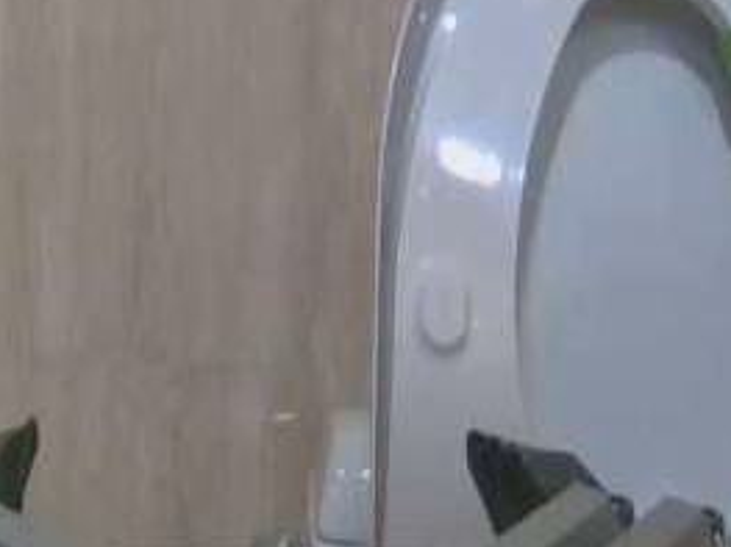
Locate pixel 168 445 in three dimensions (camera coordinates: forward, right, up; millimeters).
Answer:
(924, -205, -133)

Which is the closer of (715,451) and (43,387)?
(715,451)

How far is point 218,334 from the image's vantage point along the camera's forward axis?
3.028ft

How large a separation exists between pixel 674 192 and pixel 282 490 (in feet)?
1.472

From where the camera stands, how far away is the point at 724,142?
2.288 ft

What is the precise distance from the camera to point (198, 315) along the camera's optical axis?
3.015ft

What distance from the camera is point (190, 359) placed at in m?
0.921

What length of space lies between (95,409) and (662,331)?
1.771 feet

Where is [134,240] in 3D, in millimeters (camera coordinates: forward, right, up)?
(906, -238, 25)

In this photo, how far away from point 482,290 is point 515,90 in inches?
4.36

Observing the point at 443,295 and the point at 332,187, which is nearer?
the point at 443,295

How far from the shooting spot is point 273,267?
0.926m

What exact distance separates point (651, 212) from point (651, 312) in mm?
54

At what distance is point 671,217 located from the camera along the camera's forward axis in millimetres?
695

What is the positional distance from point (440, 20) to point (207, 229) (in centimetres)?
35.1

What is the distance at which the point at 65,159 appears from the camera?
891 mm

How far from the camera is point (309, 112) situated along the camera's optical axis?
0.918m

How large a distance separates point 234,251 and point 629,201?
0.395 meters

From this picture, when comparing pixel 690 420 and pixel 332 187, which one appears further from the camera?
pixel 332 187

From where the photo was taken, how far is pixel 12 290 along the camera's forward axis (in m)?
0.894

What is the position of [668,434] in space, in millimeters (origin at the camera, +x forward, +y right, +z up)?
(694, 210, -84)
